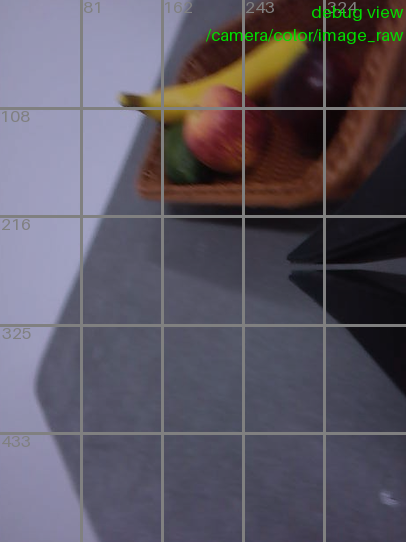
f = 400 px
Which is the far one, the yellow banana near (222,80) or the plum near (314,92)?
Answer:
Farther: the yellow banana
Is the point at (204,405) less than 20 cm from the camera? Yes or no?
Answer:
No.
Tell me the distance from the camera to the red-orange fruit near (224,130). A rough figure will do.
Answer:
Depth: 34 cm.
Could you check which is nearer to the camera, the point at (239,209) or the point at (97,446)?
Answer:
The closer one is the point at (239,209).
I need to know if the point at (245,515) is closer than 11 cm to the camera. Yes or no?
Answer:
No.
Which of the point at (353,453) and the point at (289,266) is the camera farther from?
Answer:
The point at (289,266) is more distant.
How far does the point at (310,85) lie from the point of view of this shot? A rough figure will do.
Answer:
That's 26 cm.
